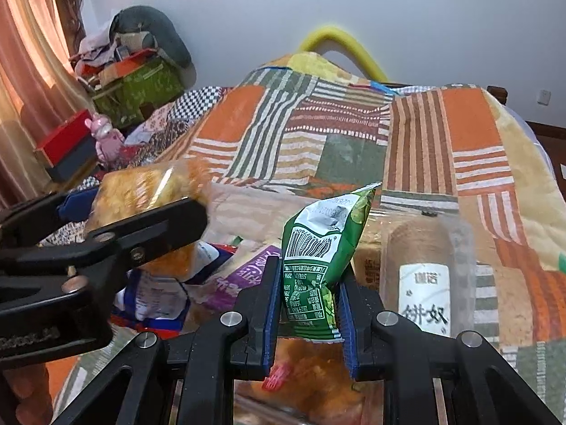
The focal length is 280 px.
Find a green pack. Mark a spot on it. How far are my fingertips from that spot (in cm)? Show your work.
Where the fingertips would meet: at (307, 277), depth ≈ 12.9 cm
Green pack: at (321, 236), depth ≈ 10.6 cm
Forward = object depth − fingertip depth = 10.6 − 12.9 = -2.3 cm
Right of the fingertips ≈ 0.5 cm
Down from the fingertips ≈ -2.3 cm
Straight-line distance = √(forward² + right² + down²) = √((-2.3)² + 0.5² + (-2.3)²) = 3.3 cm
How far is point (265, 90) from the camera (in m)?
0.632
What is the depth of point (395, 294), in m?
0.119
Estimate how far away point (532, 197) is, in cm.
31.9
